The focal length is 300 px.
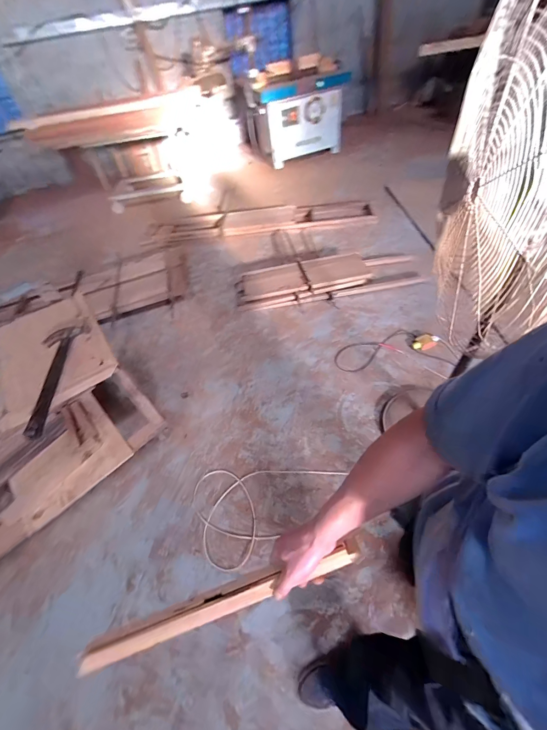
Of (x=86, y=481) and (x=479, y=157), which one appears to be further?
(x=86, y=481)

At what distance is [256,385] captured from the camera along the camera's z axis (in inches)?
65.04

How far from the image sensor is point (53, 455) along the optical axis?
1.251 metres

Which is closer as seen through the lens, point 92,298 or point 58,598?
point 58,598

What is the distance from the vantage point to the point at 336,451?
1431mm

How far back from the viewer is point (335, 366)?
1.695 m

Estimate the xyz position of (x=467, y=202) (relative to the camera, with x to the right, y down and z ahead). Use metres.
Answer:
(0.472, -0.395, 0.736)

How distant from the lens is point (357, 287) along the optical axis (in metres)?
2.020

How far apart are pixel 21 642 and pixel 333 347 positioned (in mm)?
1806

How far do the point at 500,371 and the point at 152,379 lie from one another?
69.32 inches

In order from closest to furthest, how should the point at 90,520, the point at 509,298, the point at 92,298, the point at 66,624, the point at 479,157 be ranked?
the point at 509,298
the point at 479,157
the point at 66,624
the point at 90,520
the point at 92,298

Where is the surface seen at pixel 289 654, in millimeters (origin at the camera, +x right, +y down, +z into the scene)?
(51, 933, 979)

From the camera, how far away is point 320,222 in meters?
2.609

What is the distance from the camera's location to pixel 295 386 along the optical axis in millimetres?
1653

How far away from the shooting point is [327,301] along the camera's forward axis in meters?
2.028

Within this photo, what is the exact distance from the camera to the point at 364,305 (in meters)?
2.044

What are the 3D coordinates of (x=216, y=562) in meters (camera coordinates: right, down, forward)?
(-0.220, 0.765, 1.176)

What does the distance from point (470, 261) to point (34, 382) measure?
48.30 inches

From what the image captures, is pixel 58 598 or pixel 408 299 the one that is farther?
pixel 408 299

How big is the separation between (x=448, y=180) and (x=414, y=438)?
0.822 m

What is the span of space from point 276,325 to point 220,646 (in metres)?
1.575

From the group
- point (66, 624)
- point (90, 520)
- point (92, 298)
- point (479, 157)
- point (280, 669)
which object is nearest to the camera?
point (479, 157)

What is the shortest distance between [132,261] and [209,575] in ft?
7.248
